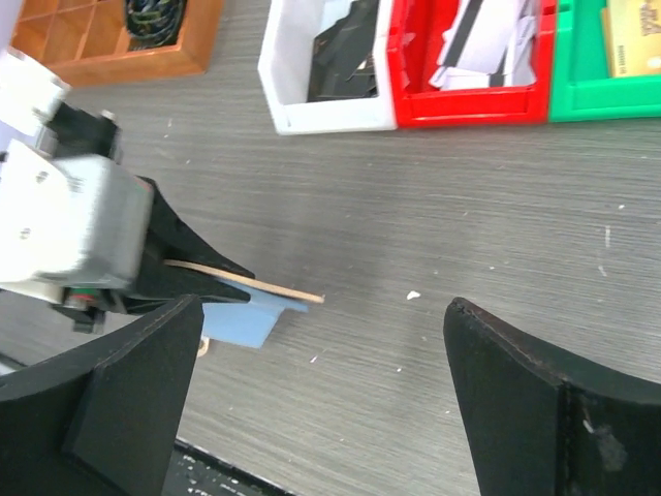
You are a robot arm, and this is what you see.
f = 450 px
Query: How far does the camera sit from the surface at 434,419? [mm]
Result: around 350 mm
Query: Need depth of the surface at 100,352 from the camera. [mm]
Result: around 95 mm
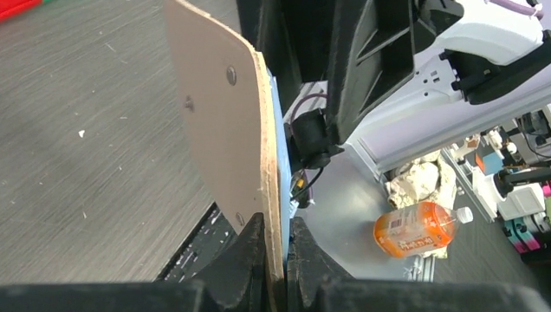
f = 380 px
Query: How far does the camera sit from the surface at 495,269? [mm]
Result: around 3751 mm
Query: Need depth of the surface at 387,130 from the camera. [mm]
Result: around 922 mm
